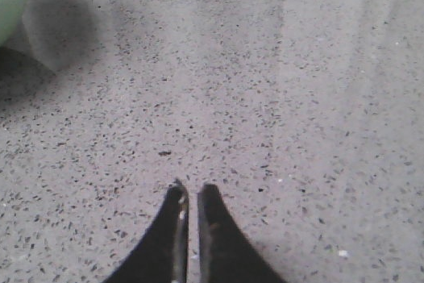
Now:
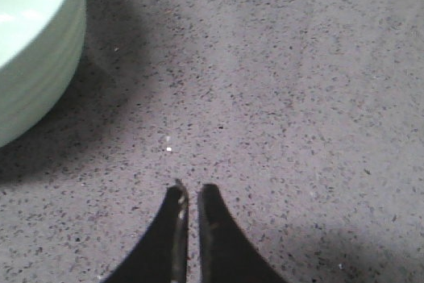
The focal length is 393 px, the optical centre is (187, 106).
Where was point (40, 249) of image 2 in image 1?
out of view
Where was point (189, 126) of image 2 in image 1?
[132, 80]
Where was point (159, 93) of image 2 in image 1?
[103, 60]
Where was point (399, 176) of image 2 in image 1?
[350, 104]
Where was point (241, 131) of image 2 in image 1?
[185, 81]
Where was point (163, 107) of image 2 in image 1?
[106, 69]
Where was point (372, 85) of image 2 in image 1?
[318, 44]
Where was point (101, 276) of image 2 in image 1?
[8, 204]
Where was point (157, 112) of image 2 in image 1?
[99, 72]
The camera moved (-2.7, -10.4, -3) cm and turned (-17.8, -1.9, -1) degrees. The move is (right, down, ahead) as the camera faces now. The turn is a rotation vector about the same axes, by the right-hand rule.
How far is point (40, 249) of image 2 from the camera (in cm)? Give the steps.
In image 1: out of view, so can't triangulate
Depth by eye ≈ 22.1 cm
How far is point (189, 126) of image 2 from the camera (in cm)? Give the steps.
In image 1: (132, 80)
Lens distortion: small
Corrected for the turn = (132, 80) rotated by (17.8, 1.9, 1) degrees = (143, -50)
Parallax in y = -50 - 126 = -176 px
Pixels from centre = -50 - 106 = -156 px
Depth = (focal length · move down - pixels from centre · move ahead) / parallax = (393 · (-10.4) - (-156) · (-3)) / (-176) = (-4087.2 - 468) / (-176) = -4555.2 / (-176) = 25.9 cm
